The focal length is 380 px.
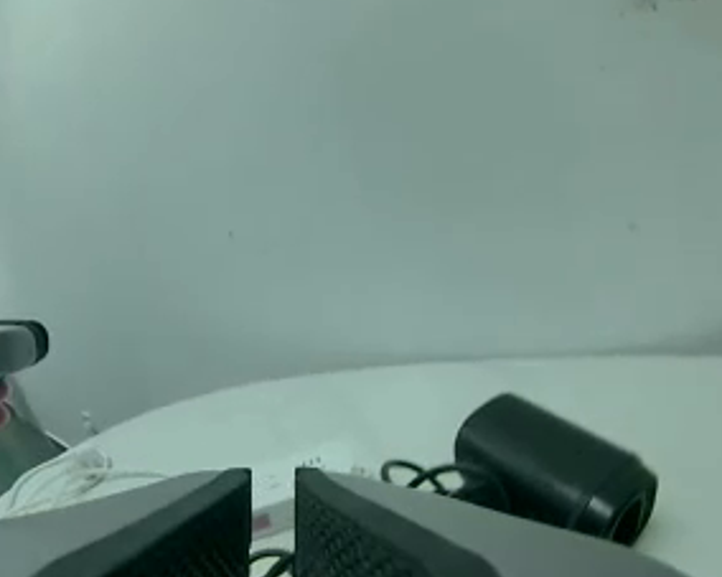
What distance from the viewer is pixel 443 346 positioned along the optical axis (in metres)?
0.47

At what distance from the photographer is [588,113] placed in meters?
0.32

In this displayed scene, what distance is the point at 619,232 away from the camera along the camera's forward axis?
34.7 centimetres

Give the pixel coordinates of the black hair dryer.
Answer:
(555, 466)

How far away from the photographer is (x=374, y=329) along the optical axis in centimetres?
50.6

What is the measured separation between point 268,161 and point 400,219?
0.633 feet

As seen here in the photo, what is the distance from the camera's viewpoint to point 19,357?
147 millimetres

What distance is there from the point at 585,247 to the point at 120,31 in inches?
29.45

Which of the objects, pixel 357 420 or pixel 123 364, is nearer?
pixel 357 420

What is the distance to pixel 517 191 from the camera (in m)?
0.38

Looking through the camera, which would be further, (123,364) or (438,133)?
(123,364)

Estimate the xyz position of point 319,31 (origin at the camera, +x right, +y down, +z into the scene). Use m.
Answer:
(-0.036, -0.293, 0.390)

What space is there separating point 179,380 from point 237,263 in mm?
392

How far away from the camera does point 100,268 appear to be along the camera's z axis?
0.79 meters

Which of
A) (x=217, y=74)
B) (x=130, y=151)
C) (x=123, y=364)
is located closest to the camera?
(x=217, y=74)

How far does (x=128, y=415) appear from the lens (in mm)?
1031

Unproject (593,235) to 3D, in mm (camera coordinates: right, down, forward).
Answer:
(225, -49, 358)

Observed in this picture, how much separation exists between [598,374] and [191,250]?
1.970 feet
